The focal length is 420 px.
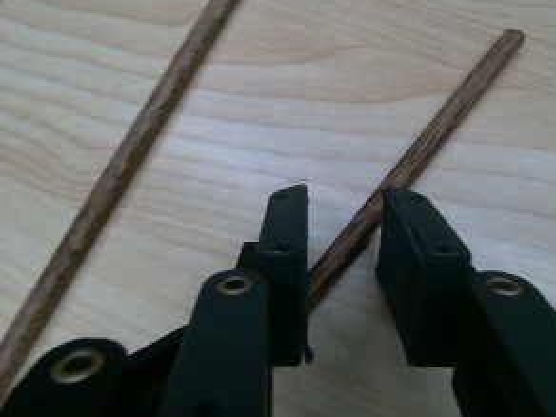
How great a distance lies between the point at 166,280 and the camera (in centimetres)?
11.4

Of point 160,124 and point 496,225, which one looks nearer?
point 496,225

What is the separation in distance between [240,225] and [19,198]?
67 mm

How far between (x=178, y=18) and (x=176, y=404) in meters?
0.139

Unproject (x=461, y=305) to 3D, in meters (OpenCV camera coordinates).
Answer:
(0.032, 0.017, 0.069)

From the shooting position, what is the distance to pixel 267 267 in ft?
0.240

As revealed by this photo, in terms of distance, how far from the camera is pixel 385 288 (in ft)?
0.330

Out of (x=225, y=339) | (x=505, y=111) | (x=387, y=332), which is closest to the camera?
(x=225, y=339)

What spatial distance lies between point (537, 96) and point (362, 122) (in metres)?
0.057

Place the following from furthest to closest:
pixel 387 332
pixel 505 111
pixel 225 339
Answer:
1. pixel 505 111
2. pixel 387 332
3. pixel 225 339

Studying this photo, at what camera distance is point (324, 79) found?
0.444 feet

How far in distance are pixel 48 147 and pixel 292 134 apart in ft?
0.249

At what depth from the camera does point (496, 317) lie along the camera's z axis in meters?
0.059

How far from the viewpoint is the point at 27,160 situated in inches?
5.24

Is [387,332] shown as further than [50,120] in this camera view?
No

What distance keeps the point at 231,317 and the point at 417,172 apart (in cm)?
7.9

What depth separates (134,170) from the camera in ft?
0.419

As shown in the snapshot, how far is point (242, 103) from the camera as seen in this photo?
0.440 ft

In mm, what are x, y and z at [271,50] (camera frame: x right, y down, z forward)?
(-2, -54, 142)

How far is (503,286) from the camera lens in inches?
2.64

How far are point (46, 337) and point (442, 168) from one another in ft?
0.385

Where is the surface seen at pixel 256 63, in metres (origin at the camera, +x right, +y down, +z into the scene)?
(-0.007, -0.049, 0.140)

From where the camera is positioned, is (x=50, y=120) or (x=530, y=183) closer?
(x=530, y=183)
